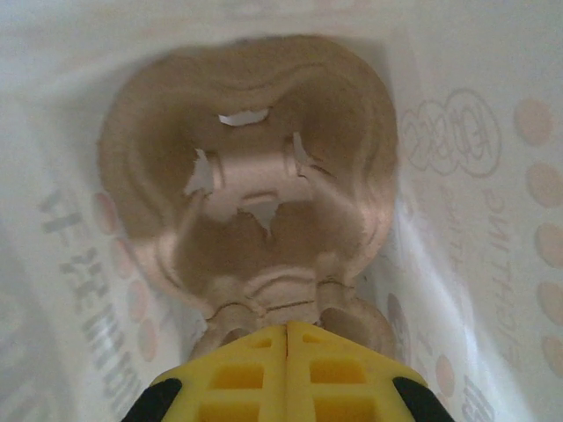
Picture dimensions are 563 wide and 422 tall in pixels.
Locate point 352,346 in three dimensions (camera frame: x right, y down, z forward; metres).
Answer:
(0.015, 0.030, 0.075)

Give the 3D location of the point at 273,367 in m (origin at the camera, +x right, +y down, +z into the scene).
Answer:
(-0.002, 0.031, 0.068)

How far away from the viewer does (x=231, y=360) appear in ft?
0.23

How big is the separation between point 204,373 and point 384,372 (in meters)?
0.04

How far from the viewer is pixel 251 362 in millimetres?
71

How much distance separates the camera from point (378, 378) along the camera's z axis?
0.207 feet

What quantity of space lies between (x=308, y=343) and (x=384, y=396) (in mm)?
25

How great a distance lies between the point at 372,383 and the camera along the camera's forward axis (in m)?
0.06

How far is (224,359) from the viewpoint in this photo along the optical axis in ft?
0.23

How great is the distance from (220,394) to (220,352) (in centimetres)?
1.5

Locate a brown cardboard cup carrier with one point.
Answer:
(255, 176)

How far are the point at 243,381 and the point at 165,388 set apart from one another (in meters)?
0.02

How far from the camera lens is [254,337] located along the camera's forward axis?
0.08 metres

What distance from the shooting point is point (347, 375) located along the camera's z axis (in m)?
0.07

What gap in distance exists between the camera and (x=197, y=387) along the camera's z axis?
6.1 cm
